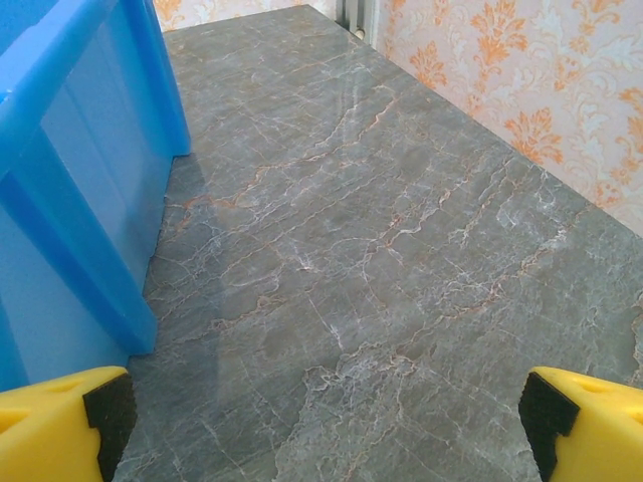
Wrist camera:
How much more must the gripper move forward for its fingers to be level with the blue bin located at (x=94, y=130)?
About 0.072 metres, forward only.
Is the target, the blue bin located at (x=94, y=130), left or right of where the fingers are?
For the blue bin located at (x=94, y=130), it's left.
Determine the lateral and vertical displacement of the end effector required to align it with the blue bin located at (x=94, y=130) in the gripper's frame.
It's 0.082 metres to the left and 0.046 metres up.
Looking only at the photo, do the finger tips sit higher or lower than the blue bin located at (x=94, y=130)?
The finger tips are lower in the photo.
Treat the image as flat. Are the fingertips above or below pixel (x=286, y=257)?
In the image, the fingertips are below pixel (x=286, y=257).
